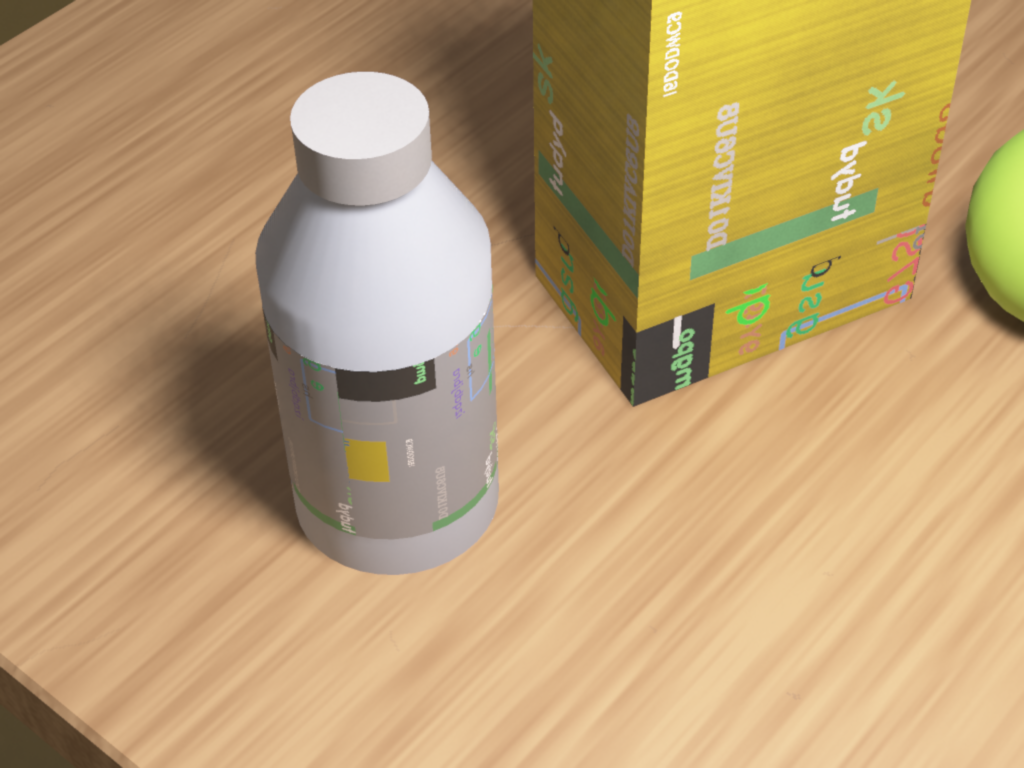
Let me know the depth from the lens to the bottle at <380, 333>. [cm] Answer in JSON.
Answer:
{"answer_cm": 40.6}
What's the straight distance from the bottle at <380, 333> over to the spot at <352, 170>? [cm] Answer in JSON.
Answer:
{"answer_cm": 3.9}
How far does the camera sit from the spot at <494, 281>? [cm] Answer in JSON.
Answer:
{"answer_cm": 54.5}
